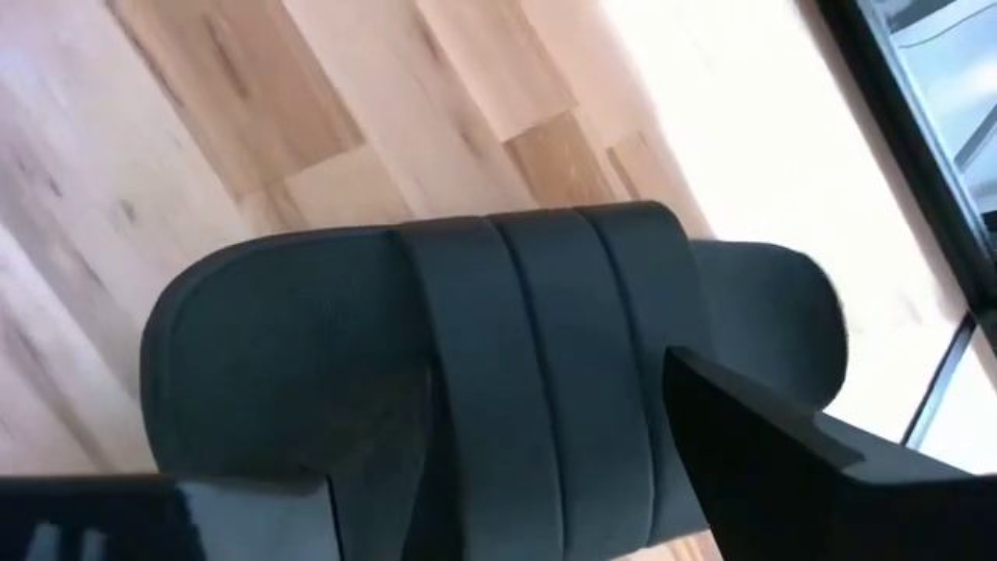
The Euclidean distance from the gripper fingertips to the strap seen at (x=546, y=357) is 4 millimetres.
